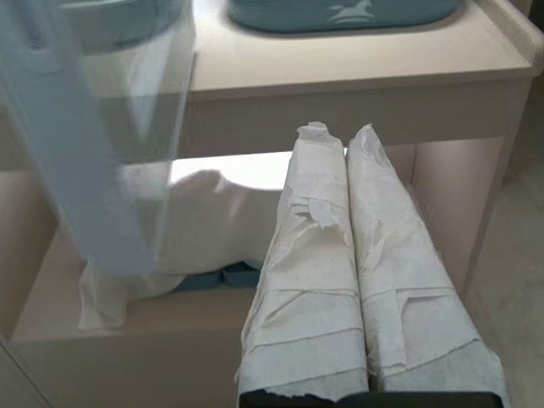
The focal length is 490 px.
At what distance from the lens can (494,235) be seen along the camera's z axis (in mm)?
1494

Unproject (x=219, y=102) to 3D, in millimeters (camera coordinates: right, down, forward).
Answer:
(-61, -117, 574)

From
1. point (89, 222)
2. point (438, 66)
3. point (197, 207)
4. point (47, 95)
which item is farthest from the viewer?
point (197, 207)

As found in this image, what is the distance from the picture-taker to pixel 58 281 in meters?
1.017

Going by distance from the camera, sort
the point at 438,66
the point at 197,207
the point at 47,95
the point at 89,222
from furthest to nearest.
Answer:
the point at 197,207, the point at 438,66, the point at 89,222, the point at 47,95

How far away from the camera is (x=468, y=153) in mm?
780

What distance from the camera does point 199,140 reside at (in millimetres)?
614

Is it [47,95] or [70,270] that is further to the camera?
[70,270]

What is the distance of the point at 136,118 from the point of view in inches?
12.80

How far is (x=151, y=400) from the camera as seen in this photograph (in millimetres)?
1095

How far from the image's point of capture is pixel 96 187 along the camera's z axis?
0.289 m

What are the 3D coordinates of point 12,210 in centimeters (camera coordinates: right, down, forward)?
(-49.0, 1.1, 96.4)

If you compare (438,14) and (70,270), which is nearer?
(438,14)

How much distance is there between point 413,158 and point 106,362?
767mm

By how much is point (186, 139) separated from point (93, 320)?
50.0 centimetres

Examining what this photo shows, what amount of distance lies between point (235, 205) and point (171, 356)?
35.0 cm

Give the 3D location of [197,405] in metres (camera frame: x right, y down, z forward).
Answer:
(-0.164, 0.445, 1.120)

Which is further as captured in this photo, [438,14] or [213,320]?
[213,320]

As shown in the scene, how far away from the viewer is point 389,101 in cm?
58.0

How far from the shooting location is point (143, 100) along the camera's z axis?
34.7 cm

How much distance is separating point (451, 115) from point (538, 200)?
3.900ft

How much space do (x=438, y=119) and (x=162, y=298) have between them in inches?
24.33

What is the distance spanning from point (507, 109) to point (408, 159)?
513mm
